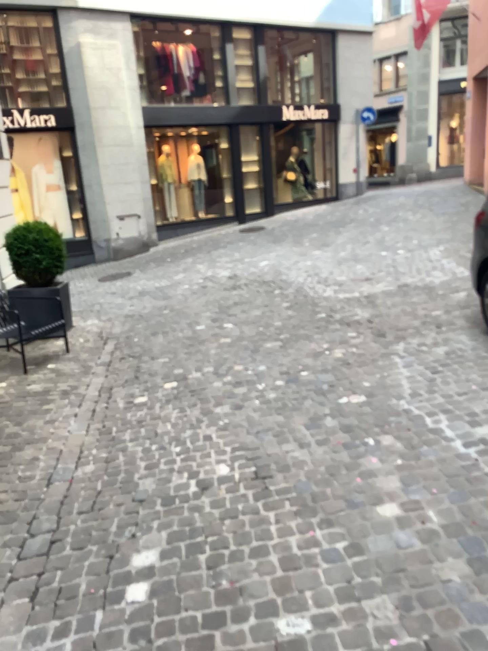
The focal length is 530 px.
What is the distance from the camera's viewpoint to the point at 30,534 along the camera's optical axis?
2588 mm

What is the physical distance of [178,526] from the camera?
8.14ft

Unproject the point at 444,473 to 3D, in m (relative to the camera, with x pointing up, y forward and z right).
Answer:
(-0.75, 2.57, 0.98)

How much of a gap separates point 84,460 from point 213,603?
158cm

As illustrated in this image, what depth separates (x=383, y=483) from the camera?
2.57 meters

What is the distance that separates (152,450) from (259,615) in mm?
1545

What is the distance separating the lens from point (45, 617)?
6.65ft

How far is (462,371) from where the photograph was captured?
148 inches

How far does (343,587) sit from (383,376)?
2.14 metres

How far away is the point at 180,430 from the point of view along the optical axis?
11.5 feet

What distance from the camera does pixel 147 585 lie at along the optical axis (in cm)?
212

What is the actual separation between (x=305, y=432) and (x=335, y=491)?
672mm

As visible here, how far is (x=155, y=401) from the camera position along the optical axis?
407cm

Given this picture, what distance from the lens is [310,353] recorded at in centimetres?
463

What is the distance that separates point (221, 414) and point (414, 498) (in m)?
1.55

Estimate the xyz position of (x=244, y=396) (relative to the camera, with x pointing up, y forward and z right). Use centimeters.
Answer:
(-57, 390, 1)

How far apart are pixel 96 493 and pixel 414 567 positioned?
1684mm

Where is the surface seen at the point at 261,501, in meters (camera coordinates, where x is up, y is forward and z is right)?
(-0.89, 2.58, 0.09)
